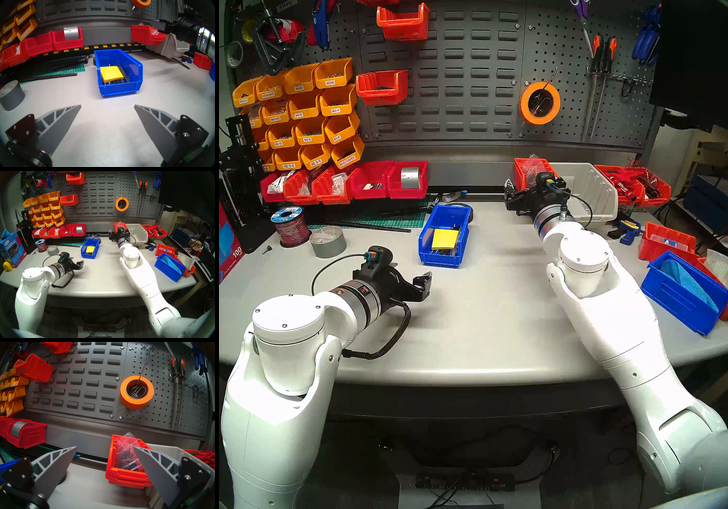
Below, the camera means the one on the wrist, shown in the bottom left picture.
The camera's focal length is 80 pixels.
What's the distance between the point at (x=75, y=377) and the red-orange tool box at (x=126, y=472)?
390 millimeters
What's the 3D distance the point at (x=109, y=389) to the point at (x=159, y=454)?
310 millimeters
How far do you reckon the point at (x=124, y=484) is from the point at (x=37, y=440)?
344 millimeters
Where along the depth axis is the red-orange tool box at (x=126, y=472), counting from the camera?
155 millimeters
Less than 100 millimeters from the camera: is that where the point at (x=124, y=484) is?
No
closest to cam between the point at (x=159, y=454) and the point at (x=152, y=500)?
The point at (x=159, y=454)
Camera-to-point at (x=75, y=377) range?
339 millimeters
